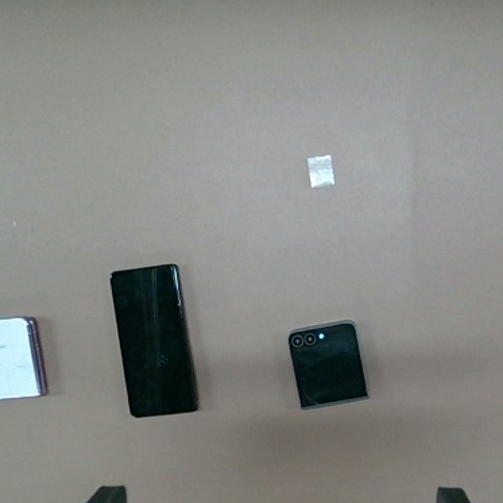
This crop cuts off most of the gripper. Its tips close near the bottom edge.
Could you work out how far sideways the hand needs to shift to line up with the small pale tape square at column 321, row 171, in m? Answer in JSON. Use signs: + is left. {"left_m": -0.016}
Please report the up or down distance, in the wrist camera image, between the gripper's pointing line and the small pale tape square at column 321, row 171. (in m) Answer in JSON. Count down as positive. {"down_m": -0.162}
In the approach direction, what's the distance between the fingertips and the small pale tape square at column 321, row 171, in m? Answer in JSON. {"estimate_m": 0.384}
